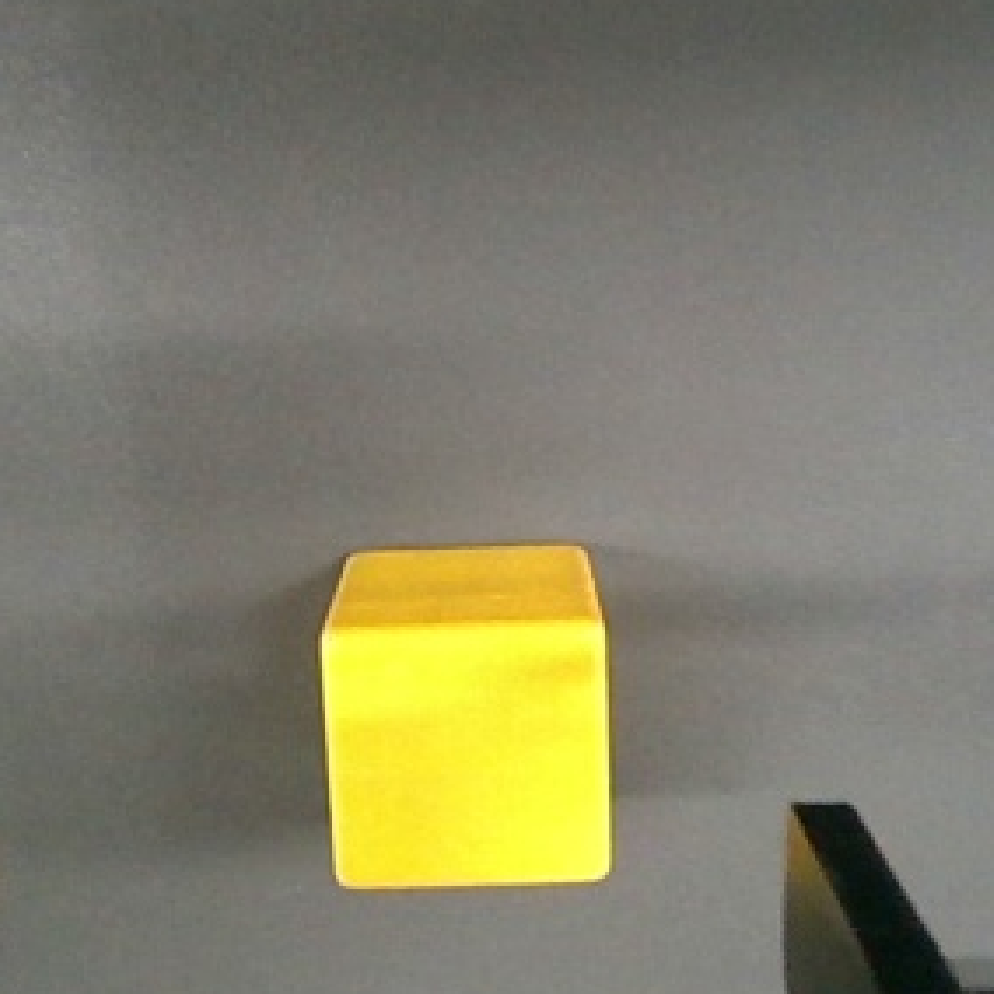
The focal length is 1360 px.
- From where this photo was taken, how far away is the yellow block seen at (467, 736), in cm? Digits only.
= 23.7
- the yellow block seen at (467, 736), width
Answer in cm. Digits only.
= 4.9
